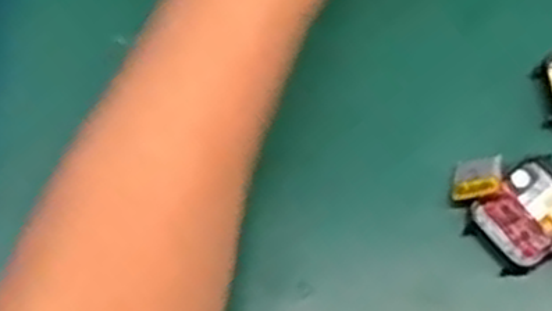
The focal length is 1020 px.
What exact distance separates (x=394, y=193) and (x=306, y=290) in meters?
0.055

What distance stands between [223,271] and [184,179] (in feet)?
0.118

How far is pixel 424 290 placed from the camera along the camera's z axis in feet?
1.358

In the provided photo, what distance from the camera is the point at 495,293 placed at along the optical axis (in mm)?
411

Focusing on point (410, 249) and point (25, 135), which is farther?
point (25, 135)

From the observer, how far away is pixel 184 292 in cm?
34.1

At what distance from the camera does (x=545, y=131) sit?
432 millimetres

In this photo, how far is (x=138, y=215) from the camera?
1.109 ft

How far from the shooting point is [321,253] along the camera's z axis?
418 millimetres

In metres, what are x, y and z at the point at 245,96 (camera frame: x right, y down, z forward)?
(-0.011, -0.021, 0.361)

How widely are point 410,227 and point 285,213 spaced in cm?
5.2

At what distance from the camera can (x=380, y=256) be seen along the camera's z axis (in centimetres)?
41.9

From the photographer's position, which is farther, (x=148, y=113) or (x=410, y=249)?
(x=410, y=249)

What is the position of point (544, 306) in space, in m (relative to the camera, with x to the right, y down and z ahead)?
(0.109, 0.061, 0.409)

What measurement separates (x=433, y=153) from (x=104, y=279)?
16.3 centimetres

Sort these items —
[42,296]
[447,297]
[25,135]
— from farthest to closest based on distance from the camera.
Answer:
[25,135]
[447,297]
[42,296]

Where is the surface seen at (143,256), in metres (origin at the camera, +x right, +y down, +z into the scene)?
(-0.042, 0.032, 0.334)

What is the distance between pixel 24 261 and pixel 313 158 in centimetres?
13.5

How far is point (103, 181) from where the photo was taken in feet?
1.123

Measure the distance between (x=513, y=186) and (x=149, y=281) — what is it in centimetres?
16.2

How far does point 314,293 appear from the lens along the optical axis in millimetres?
414

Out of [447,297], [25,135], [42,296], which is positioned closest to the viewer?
[42,296]

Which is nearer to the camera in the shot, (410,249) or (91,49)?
(410,249)
